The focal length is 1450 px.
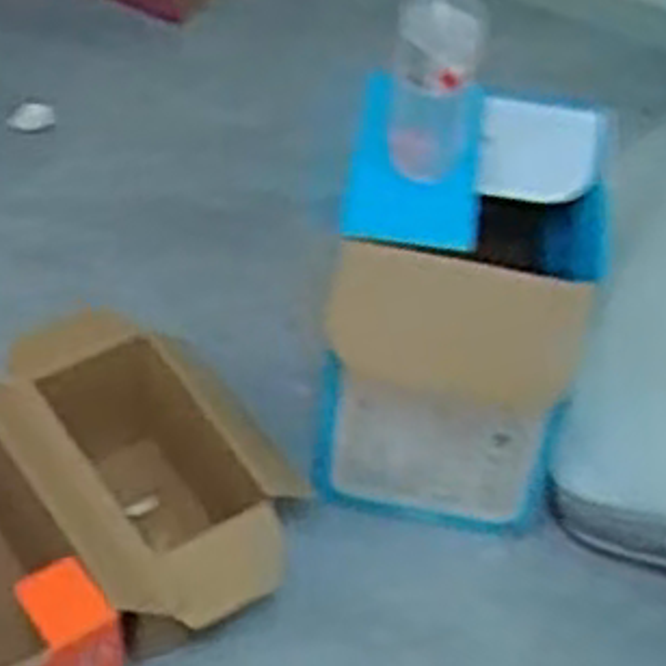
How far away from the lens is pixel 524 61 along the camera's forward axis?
5.962 ft

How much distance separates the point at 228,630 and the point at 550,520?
34.4cm

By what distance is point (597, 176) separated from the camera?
1306mm

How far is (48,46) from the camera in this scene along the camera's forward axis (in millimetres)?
1867

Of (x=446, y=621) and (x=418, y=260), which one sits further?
(x=446, y=621)

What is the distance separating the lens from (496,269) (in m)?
1.232

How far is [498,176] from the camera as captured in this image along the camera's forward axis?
131.6cm

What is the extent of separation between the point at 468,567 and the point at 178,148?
25.89 inches

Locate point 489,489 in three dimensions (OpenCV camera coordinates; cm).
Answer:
(15.5, 15.6, 144.8)

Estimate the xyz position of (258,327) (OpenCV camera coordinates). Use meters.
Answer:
(-0.087, -0.006, 1.685)

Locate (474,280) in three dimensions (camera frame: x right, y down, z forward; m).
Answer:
(0.119, -0.044, 1.245)

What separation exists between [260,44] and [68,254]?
38.8 centimetres

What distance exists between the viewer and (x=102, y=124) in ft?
5.880

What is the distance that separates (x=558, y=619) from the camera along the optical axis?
56.08 inches

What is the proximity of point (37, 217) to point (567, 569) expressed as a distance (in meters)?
0.751

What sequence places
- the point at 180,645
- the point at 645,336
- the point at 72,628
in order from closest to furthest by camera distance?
the point at 72,628, the point at 180,645, the point at 645,336

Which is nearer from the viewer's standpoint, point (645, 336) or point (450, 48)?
point (450, 48)

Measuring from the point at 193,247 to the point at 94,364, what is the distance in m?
0.353

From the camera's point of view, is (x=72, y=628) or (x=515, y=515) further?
(x=515, y=515)

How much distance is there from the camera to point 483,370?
51.47 inches

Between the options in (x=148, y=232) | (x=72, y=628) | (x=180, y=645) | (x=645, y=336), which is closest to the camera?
(x=72, y=628)

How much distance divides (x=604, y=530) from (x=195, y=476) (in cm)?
41.0

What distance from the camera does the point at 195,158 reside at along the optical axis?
5.879 ft
